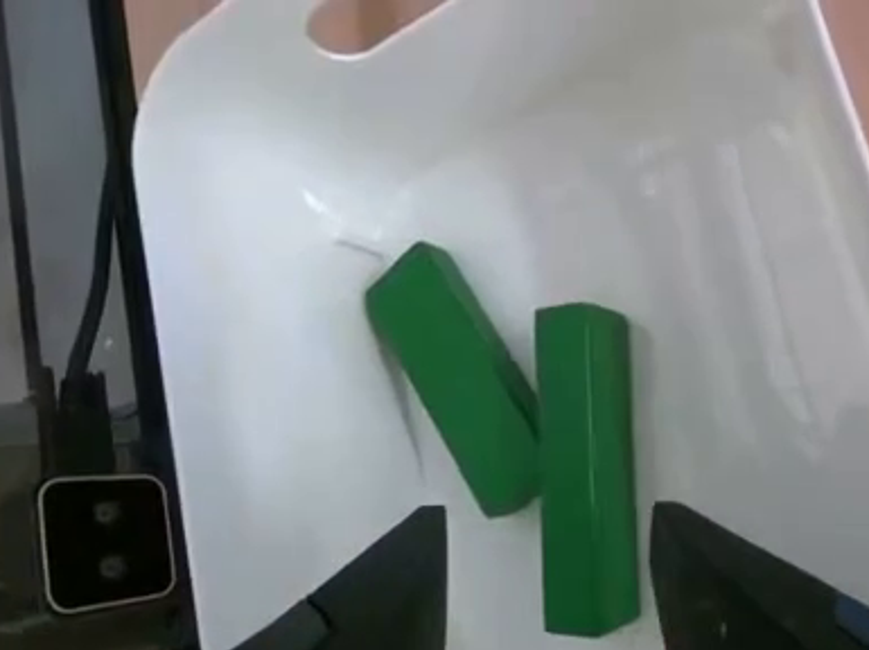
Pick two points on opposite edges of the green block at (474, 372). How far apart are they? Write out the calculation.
Physical span ≈ 2.7 cm
Edge pixels: (423, 403), (509, 352)
Span in pixels = √((509 - 423)² + (403 - 352)²) = 100 px
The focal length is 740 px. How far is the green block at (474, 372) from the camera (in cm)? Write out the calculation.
Depth = focal length · physical span / span in pixels = 740 · 2.7 / 100 = 20.0 cm
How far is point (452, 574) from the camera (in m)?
0.208
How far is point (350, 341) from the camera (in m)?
0.208
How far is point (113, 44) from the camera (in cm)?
30.5
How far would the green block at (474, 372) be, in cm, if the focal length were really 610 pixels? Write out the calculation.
Depth = focal length · physical span / span in pixels = 610 · 2.7 / 100 = 16.5 cm
